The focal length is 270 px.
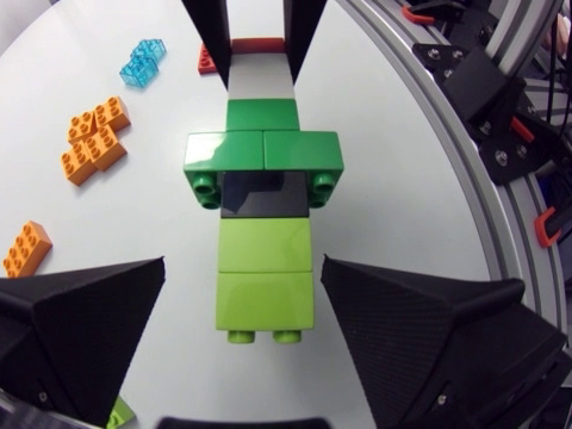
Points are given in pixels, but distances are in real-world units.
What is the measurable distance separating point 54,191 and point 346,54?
350 mm

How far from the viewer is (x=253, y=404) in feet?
0.510

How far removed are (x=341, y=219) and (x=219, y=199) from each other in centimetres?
11.1

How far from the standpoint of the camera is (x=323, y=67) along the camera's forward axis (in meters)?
0.251

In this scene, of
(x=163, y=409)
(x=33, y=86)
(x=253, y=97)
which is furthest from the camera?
(x=33, y=86)

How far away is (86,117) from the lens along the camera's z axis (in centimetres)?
20.4

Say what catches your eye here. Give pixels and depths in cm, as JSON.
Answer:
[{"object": "blue brick", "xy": [143, 62], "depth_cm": 23.3}]

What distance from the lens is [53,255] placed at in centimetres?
18.0

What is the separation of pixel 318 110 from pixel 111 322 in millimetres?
226

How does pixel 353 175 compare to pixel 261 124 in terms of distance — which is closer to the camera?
pixel 261 124

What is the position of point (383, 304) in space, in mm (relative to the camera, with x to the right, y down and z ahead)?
(29, 26, 72)

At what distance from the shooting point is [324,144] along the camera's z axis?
106mm

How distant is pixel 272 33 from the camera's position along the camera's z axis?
0.270m

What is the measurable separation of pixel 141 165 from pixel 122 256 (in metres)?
0.083

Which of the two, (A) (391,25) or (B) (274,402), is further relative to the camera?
(A) (391,25)

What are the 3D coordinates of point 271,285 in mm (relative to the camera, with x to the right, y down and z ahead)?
(-4, 23, 85)

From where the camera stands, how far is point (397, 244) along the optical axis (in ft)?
0.637

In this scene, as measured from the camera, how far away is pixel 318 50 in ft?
0.853
